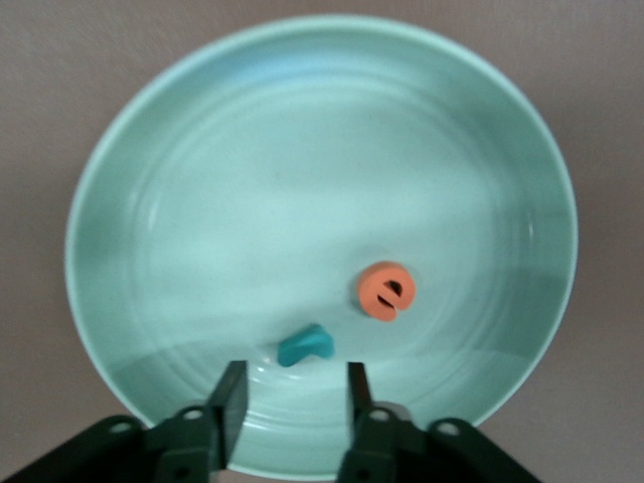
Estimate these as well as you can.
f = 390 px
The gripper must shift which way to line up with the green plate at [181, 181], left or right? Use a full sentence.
The side of the gripper that the green plate is on is the left.
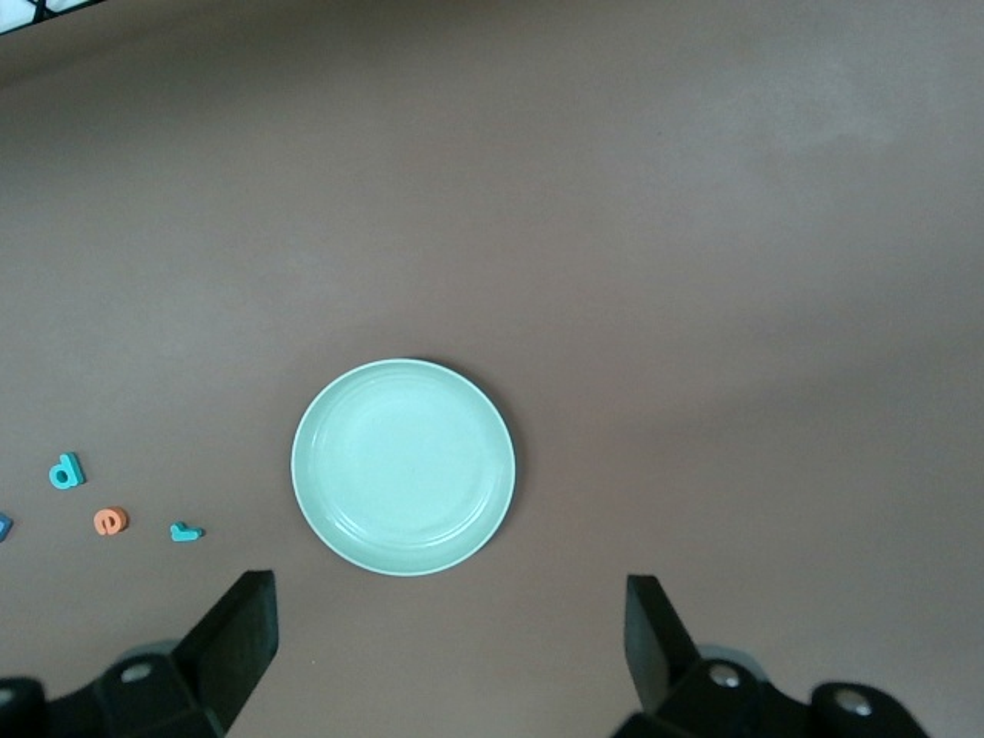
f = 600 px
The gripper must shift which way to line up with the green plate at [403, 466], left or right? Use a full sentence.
The side of the gripper that the green plate is on is the left.
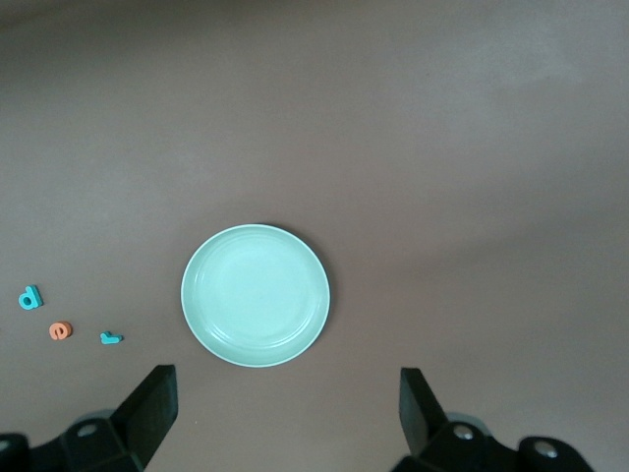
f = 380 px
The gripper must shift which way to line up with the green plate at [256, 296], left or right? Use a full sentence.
The side of the gripper that the green plate at [256, 296] is on is the left.
